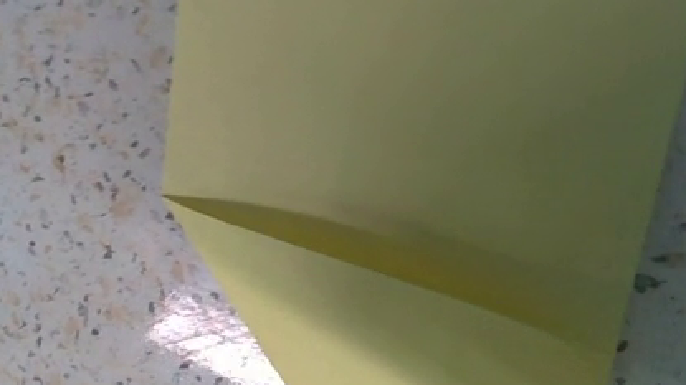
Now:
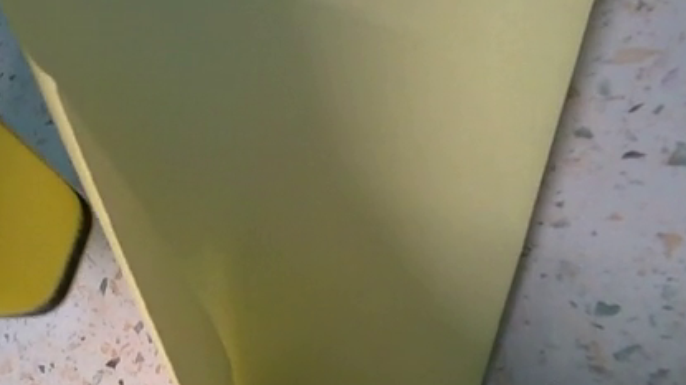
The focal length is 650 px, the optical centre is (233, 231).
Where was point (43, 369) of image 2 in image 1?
[121, 384]
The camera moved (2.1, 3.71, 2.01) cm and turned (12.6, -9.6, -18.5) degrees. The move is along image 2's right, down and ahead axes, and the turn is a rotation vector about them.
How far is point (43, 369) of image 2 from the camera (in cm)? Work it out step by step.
Match in image 1: (121, 384)
Lens distortion: small
With the camera's turn undone = (121, 384) rotated by (-12.6, 9.6, 18.5) degrees = (157, 509)
Parallax in y = 509 - 369 = 140 px
Pixels from centre = 509 - 231 = 278 px
Depth = (focal length × move down - pixels from centre × move ahead) / parallax = (650 × 3.71 - 278 × 2.01) / 140 = (2411.5 - 558.78) / 140 = 1852.72 / 140 = 13.2 cm
